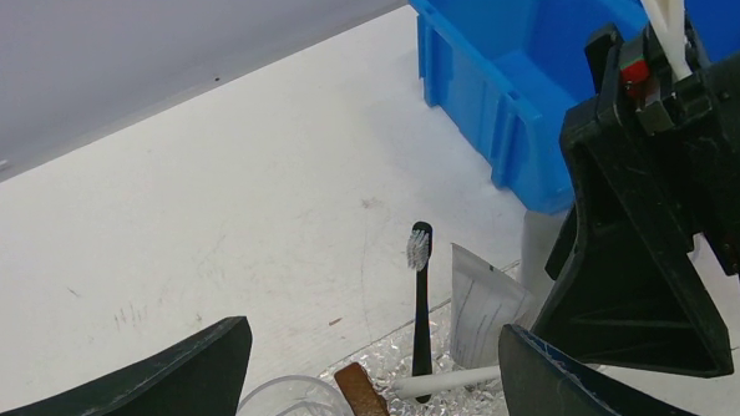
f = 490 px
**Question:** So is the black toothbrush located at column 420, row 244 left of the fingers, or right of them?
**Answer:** It's right for the black toothbrush located at column 420, row 244.

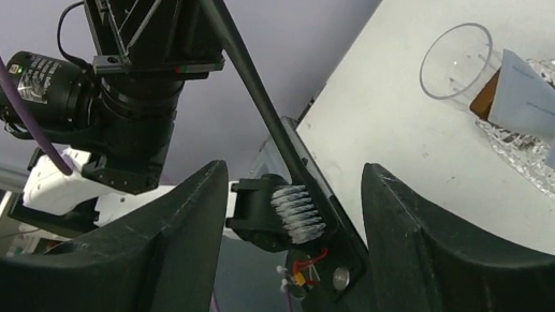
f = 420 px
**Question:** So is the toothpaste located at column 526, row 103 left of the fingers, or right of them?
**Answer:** It's right for the toothpaste located at column 526, row 103.

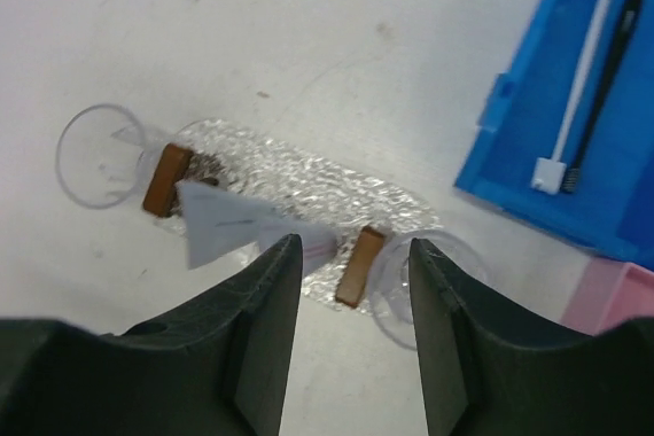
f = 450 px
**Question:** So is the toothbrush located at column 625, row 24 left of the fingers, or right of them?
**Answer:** It's right for the toothbrush located at column 625, row 24.

